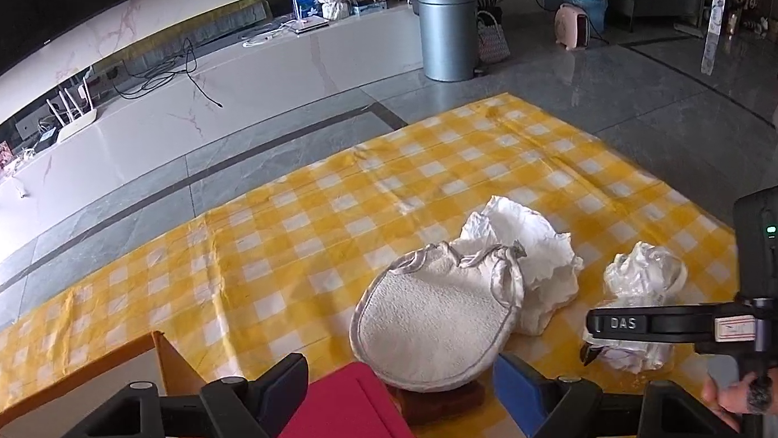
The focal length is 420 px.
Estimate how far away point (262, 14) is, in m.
1.555
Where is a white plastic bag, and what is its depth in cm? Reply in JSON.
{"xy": [649, 277], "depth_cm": 29.2}
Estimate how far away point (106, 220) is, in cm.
128.9
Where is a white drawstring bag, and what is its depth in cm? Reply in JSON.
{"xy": [437, 317], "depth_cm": 33.0}
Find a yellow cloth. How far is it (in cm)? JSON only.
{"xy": [265, 277], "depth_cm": 43.7}
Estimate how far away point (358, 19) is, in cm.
152.8
